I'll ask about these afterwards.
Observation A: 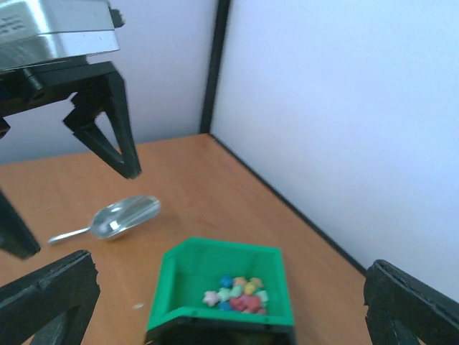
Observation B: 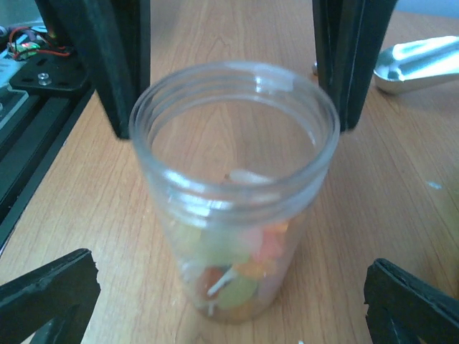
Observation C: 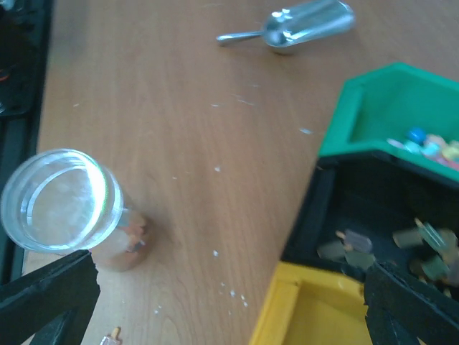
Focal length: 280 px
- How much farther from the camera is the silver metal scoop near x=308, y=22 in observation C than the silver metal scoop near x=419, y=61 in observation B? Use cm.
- 6.5 cm.
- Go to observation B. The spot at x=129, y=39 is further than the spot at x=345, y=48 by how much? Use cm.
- 2.0 cm.
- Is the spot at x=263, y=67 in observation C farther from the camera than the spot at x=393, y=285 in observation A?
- Yes.
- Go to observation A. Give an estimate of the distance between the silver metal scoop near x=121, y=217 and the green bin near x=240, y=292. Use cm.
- 23.4 cm.
